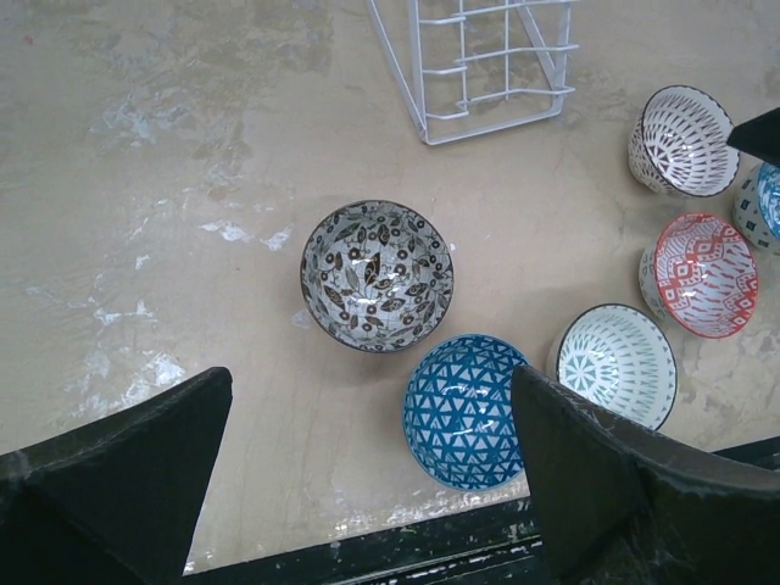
The gripper's remaining advance to be level with the dark blue bowl located at (469, 411) is 119 millimetres.
For alignment with the dark blue bowl located at (469, 411), the direction of travel is right.
The distance from the fingertips to the grey-silver bowl located at (377, 276) is 262 millimetres.
